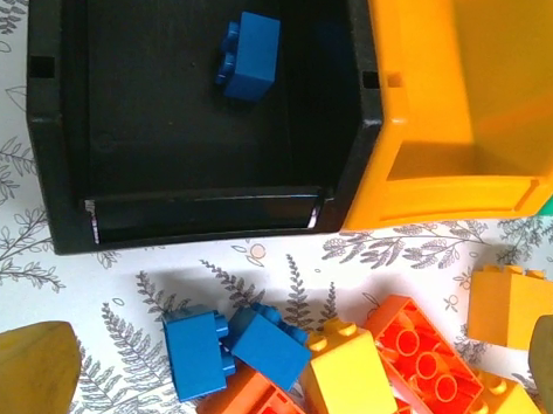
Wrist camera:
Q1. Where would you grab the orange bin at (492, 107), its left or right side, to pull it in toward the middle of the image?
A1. left

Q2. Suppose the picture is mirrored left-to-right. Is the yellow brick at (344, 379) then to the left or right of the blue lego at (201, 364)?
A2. left

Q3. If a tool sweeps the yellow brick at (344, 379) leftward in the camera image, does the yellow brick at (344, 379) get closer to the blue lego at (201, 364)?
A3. yes

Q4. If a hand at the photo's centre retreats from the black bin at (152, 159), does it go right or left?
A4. right

